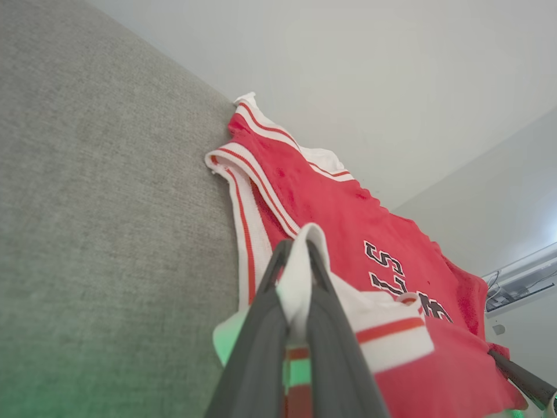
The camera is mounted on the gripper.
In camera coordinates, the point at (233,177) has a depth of 0.16 m.
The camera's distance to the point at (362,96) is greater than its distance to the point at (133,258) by 0.35 m.
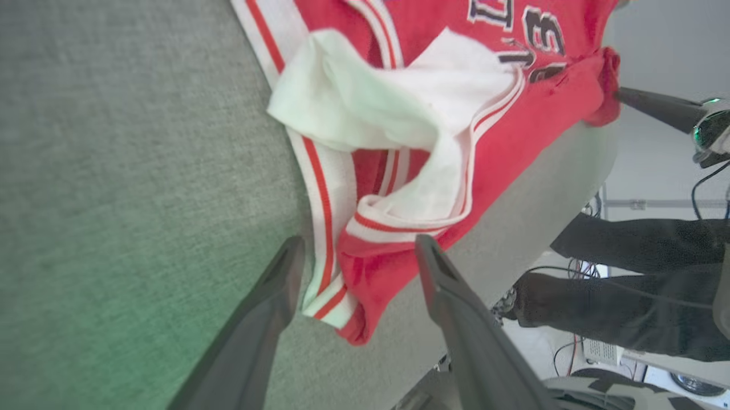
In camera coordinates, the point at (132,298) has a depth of 0.08 m.
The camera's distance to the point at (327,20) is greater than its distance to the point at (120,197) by 0.03 m.
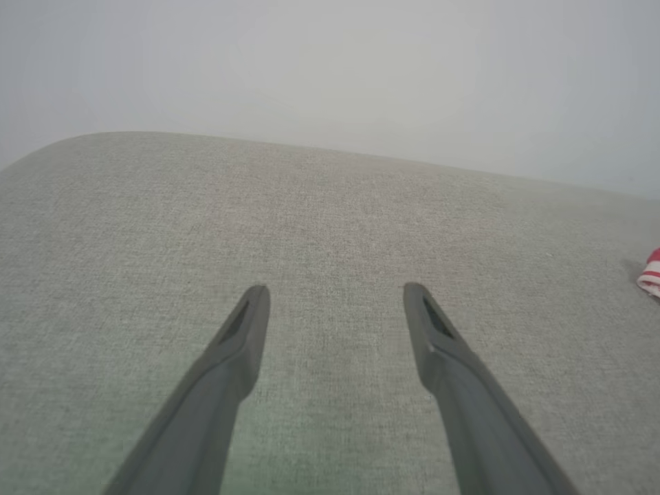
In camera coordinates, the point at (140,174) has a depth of 0.27 m.
